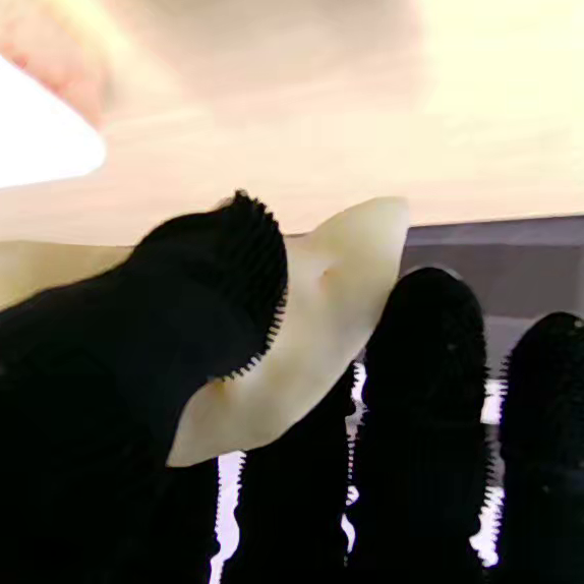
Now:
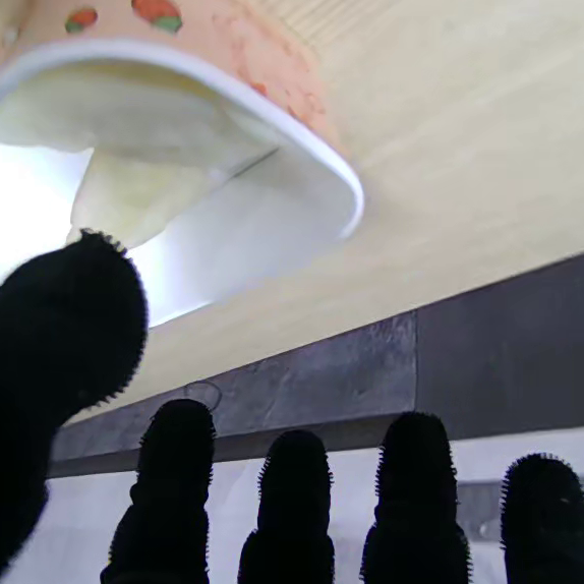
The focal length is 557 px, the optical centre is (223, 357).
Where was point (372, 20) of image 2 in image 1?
[130, 32]
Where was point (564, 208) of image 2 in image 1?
[296, 202]
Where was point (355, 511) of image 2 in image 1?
hidden
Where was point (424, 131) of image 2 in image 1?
[182, 117]
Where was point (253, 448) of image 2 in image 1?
hidden
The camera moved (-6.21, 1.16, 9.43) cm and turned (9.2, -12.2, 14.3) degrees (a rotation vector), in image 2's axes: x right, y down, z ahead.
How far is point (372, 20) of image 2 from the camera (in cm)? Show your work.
Match in image 1: (130, 32)
Lens distortion: small
Corrected for the turn = (130, 32) rotated by (-9.2, 12.2, -14.3) degrees = (191, 163)
Shift in x = 191 − 372 = -181 px
Pixels from centre = 191 − 223 = -32 px
Depth = (focal length × move right − pixels from centre × move ahead) / shift = (557 × (-6.21) − (-32) × 9.43) / (-181) = (-3458.97 − (-301.76)) / (-181) = -3157.21 / (-181) = 17.4 cm
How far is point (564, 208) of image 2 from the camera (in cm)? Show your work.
Match in image 1: (296, 202)
Lens distortion: small
Corrected for the turn = (296, 202) rotated by (-9.2, 12.2, -14.3) degrees = (385, 262)
Shift in x = 385 − 564 = -179 px
Pixels from centre = 385 − 223 = 162 px
Depth = (focal length × move right − pixels from centre × move ahead) / shift = (557 × (-6.21) − 162 × 9.43) / (-179) = (-3458.97 − 1527.66) / (-179) = -4986.63 / (-179) = 27.9 cm
